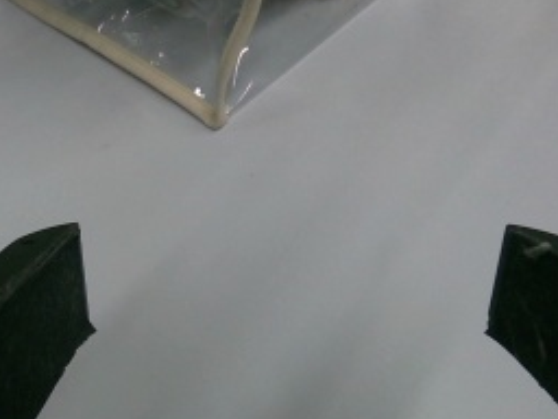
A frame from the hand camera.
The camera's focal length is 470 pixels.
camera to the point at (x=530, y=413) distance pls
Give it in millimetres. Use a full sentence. In this image, the depth of the point at (x=530, y=413) is roughly 199 mm.
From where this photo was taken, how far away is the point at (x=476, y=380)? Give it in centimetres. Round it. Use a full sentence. The range from the camera to the point at (x=476, y=380) is 20 cm.
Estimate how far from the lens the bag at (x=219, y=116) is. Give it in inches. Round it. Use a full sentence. The camera sees the bag at (x=219, y=116) at a depth of 10 in.
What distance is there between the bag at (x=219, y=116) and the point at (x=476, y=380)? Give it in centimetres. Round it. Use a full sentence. The Euclidean distance from the bag at (x=219, y=116) to the point at (x=476, y=380) measures 18 cm.
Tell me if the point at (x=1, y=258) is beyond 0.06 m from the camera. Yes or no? Yes
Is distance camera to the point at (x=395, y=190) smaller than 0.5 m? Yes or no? Yes
